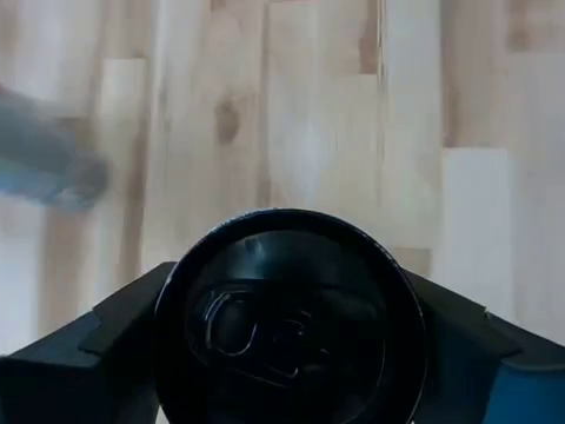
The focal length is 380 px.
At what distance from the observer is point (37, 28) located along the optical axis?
1.053 feet

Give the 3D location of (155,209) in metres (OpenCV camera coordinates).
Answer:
(-0.100, -0.002, 0.293)

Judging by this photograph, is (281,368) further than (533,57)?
No

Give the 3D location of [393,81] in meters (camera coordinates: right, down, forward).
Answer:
(0.082, -0.097, 0.292)

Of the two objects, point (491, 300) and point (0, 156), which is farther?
point (491, 300)

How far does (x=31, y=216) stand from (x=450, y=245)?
0.328 metres

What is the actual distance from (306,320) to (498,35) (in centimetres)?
30.0

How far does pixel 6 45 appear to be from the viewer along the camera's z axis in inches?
12.65

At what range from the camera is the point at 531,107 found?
28.3 centimetres

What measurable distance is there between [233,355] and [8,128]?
19.4cm

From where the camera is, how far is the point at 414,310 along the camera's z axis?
83 mm

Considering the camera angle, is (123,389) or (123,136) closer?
(123,389)

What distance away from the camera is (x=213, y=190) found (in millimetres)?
292

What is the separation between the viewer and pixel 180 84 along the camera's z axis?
30.4 cm

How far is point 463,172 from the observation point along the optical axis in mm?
281

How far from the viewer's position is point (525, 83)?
28.5cm

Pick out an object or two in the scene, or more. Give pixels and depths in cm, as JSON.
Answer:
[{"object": "dark can", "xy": [288, 318], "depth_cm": 8.0}]

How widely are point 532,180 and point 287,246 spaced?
0.849 feet
